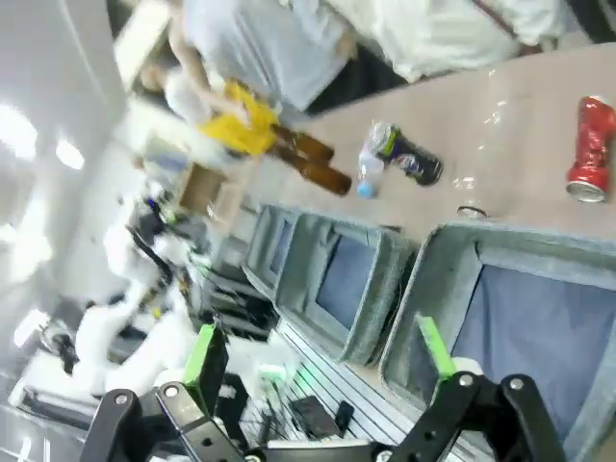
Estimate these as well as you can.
[INFO] pixel (506, 341) or the red can near (591, 148) farther away: Pixel (506, 341)
[INFO] 3D dist the red can near (591, 148) to pixel (156, 21): 4.87 m
[INFO] real distance pixel (164, 160) to pixel (317, 334): 5.16 m
[INFO] farther of pixel (156, 21) and pixel (317, 334): Pixel (156, 21)
